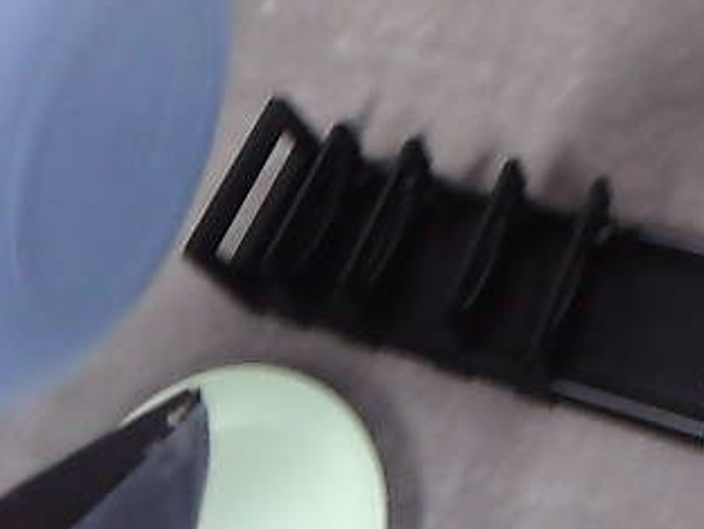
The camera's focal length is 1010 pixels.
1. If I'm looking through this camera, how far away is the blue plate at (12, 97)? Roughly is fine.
0.29m
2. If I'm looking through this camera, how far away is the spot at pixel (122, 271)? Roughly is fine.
0.35m
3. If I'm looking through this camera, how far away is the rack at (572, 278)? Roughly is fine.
0.56m
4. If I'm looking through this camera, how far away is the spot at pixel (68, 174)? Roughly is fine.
0.32m
